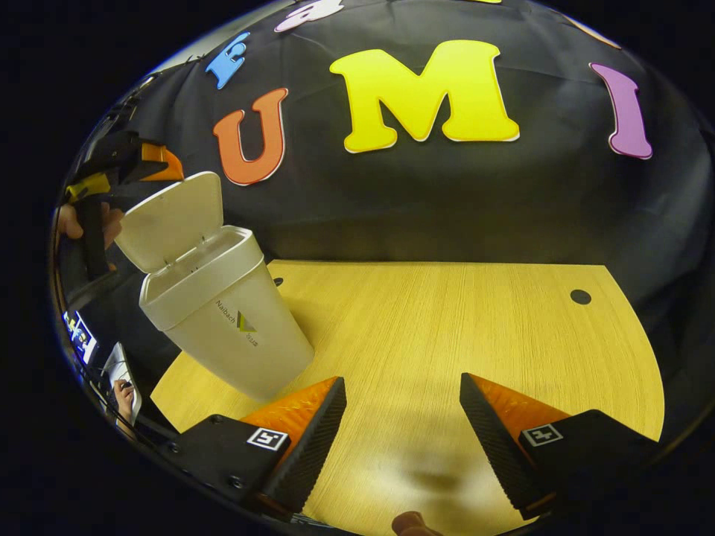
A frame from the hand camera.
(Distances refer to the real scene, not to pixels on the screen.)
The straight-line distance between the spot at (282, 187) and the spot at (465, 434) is 0.724 m.
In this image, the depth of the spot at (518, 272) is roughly 0.493 m.
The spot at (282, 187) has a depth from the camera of 0.604 m.
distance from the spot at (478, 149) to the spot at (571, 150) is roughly 0.205 m
